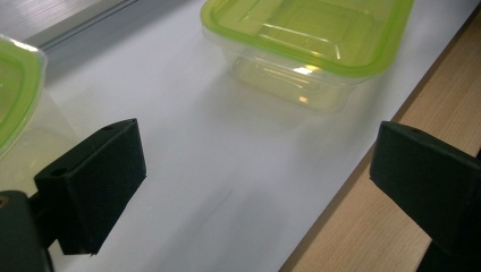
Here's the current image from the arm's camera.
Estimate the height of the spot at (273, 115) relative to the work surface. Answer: Its height is 0.000 m.
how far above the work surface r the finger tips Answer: The drop is 0.049 m.
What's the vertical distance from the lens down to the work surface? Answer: The camera is at 0.139 m.
